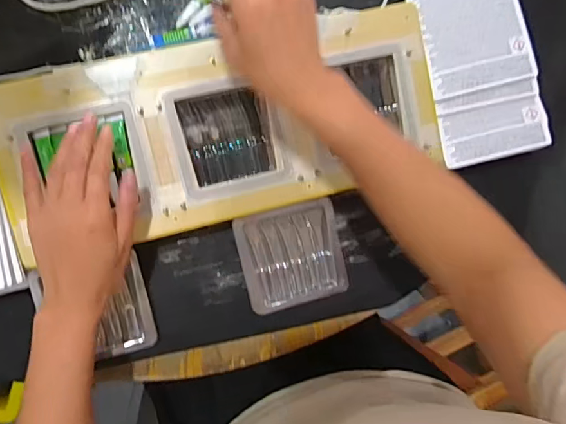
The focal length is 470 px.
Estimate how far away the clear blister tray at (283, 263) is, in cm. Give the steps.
Edges: (242, 269), (340, 245)
Actual span ≈ 10.5 cm
Span in the image = √((340 - 242)² + (269 - 245)²) = 101 px
Depth = focal length · actual span / span in the image = 470 · 10.5 / 101 = 48.9 cm
